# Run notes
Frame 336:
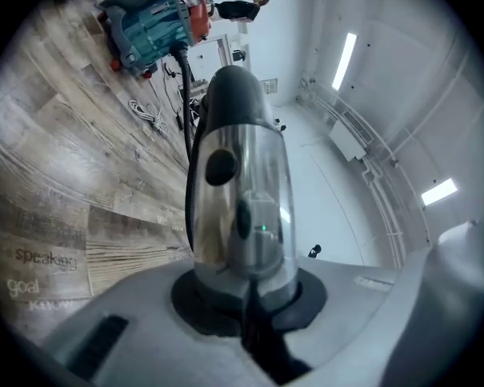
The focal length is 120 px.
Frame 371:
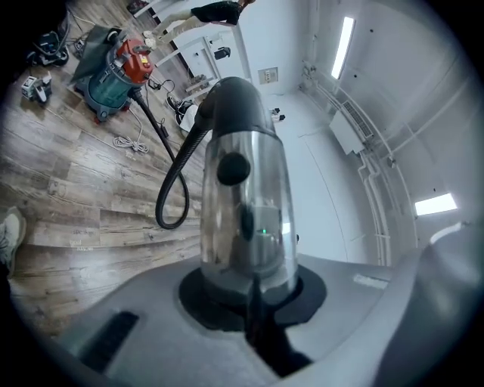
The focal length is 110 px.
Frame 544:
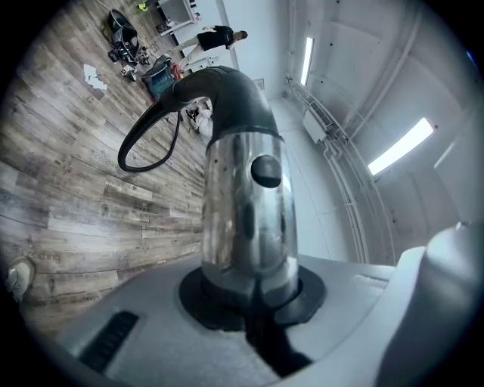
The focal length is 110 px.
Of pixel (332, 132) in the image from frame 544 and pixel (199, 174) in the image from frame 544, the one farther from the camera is pixel (332, 132) in the image from frame 544.
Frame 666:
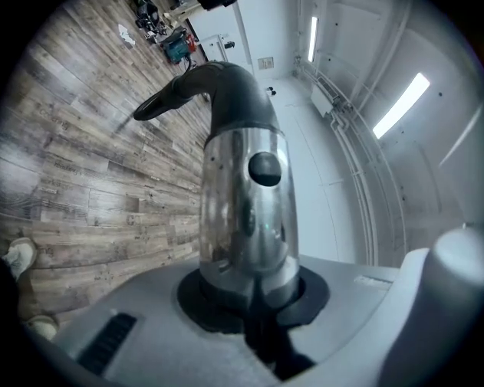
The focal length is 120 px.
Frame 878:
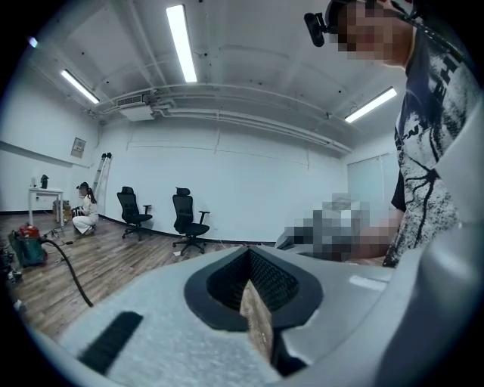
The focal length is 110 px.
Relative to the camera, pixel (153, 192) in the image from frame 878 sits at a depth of 2.26 m.
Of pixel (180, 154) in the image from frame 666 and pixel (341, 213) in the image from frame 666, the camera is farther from pixel (341, 213) in the image from frame 666.
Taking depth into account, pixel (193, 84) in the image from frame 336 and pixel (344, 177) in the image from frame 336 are 4.01 m apart.
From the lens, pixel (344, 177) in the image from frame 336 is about 2.23 m away.
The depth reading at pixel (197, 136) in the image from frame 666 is 1.67 m.
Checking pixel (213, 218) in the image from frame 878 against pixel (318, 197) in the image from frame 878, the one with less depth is pixel (213, 218) in the image from frame 878.
